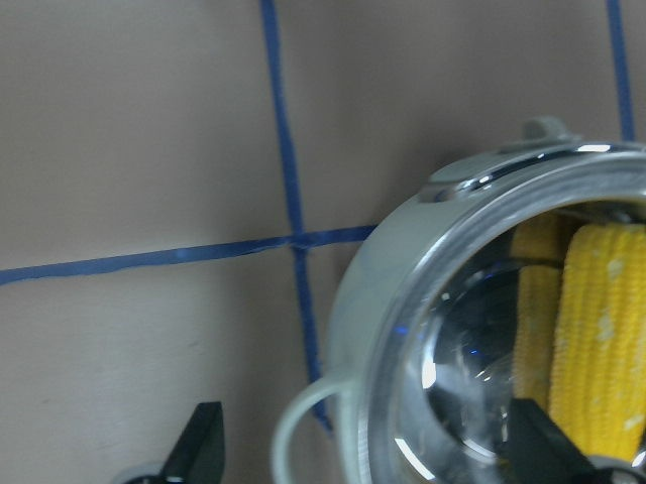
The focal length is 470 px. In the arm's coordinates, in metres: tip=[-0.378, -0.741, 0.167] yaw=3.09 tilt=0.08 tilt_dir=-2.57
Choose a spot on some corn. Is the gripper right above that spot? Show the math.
Corn: pixel (598, 390)
Going straight down, the gripper lands at: (341, 350)
Offset right in the picture ≈ 0.136 m
Offset up in the picture ≈ -0.026 m
Picture right, in the arm's axes = (cos(yaw), sin(yaw)) = (cos(3.09), sin(3.09)) = (-0.999, 0.052)
Picture up, in the arm's axes = (-sin(yaw), cos(yaw)) = (-0.052, -0.999)
Move = offset right * picture right + offset up * picture up = 0.136 * (-0.999, 0.052) + (-0.026) * (-0.052, -0.999) = (-0.135, 0.033) m
New position = tip + move = (-0.378, -0.741) + (-0.135, 0.033) = (-0.513, -0.708) m
Length of the move = sqrt((-0.135)^2 + 0.033^2) = 0.139 m
Lined up (within 0.02 m)? 0.139 >= 0.02, so no
